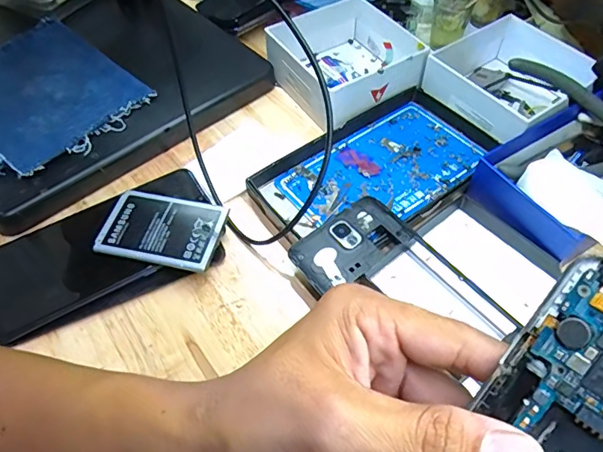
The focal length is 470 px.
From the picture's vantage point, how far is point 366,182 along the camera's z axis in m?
0.36

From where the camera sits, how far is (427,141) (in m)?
0.38

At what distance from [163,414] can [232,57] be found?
0.38m

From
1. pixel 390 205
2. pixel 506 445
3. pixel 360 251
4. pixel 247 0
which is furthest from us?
pixel 247 0

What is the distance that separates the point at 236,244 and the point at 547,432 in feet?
0.73

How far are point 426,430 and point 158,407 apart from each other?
0.10 metres

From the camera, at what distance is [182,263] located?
0.31 m

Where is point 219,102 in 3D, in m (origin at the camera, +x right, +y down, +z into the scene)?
(-0.070, -0.105, 0.404)

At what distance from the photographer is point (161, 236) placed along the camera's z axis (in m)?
0.32

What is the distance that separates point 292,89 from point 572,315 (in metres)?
0.33

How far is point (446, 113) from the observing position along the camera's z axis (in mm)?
408

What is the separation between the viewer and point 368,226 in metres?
0.31

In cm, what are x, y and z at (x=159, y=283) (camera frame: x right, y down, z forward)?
(-9.5, 3.8, 31.9)

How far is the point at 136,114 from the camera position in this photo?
1.293ft

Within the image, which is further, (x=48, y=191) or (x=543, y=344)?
(x=48, y=191)

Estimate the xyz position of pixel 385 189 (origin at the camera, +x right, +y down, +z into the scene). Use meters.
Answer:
(0.062, -0.027, 0.351)

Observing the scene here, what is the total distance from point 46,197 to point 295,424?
0.923ft

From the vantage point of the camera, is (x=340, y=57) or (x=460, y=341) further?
(x=340, y=57)

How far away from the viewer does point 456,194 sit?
1.100ft

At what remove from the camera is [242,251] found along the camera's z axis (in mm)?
330

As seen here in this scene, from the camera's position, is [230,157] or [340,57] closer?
[230,157]

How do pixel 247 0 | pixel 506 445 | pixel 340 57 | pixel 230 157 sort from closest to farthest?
pixel 506 445, pixel 230 157, pixel 340 57, pixel 247 0

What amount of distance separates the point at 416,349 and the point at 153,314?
0.635ft
